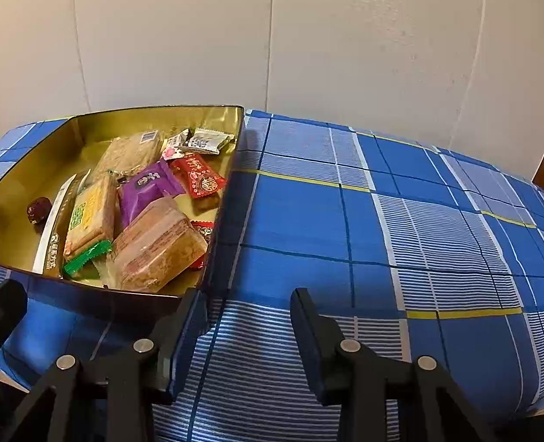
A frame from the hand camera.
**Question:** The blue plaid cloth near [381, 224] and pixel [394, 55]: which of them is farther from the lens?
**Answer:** pixel [394, 55]

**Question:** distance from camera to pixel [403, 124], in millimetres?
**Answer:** 474 mm

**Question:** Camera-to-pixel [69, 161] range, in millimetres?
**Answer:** 303 mm

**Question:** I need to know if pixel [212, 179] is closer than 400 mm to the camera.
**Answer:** yes

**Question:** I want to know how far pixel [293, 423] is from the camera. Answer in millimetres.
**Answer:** 126 mm

